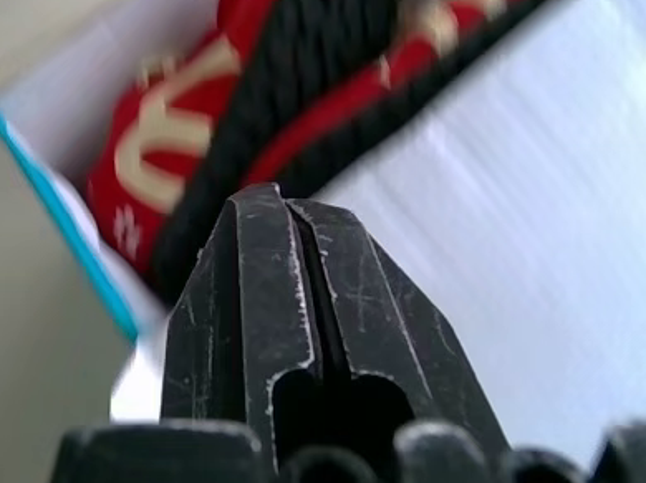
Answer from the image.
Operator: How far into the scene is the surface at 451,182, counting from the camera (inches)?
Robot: approximately 7.1 inches
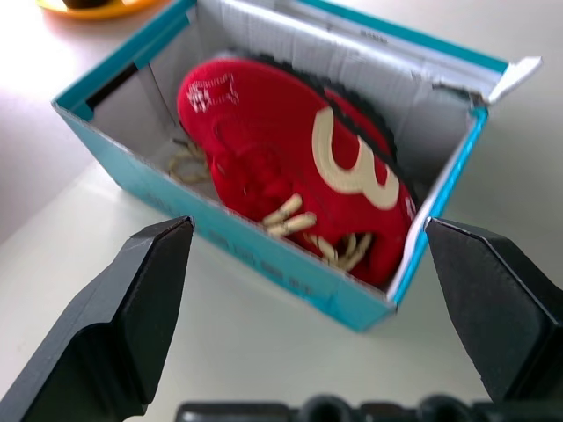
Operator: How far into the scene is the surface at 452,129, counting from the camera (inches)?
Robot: approximately 8.0 inches
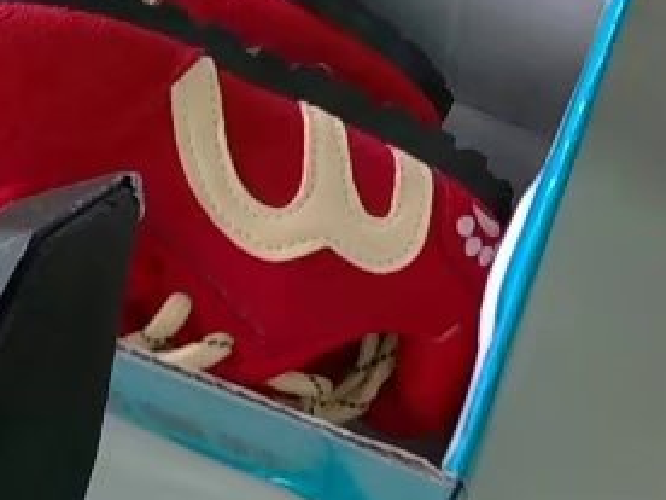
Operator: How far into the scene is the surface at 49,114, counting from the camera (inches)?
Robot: approximately 7.6 inches
